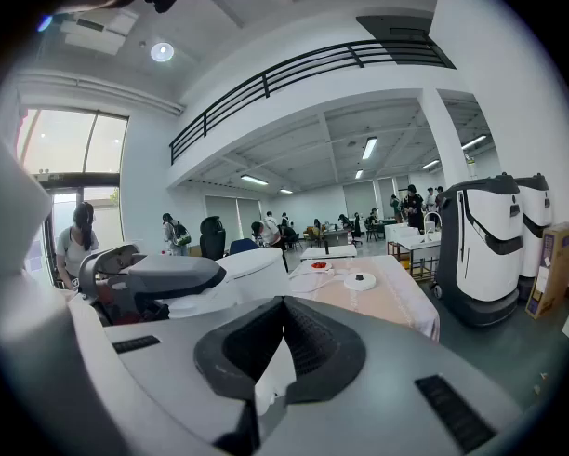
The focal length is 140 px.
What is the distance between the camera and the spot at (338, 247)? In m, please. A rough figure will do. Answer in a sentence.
Measured from the camera, the spot at (338, 247) is 1.9 m away.

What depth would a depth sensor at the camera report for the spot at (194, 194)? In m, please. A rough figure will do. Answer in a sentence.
The distance from the camera to the spot at (194, 194) is 3.7 m.

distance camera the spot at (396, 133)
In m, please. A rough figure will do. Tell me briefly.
The camera depth at the spot at (396, 133) is 2.4 m.

